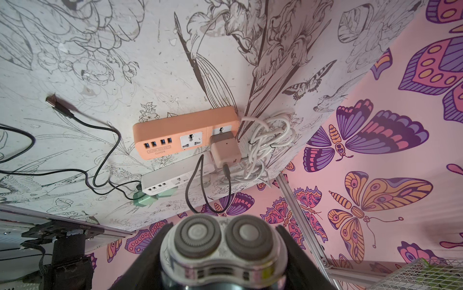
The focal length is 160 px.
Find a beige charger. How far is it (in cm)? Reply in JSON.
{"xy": [225, 150], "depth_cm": 25.5}
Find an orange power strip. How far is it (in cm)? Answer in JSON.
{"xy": [185, 133], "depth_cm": 23.7}
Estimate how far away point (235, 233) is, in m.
0.07
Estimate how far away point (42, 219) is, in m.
0.35
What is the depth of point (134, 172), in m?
0.33
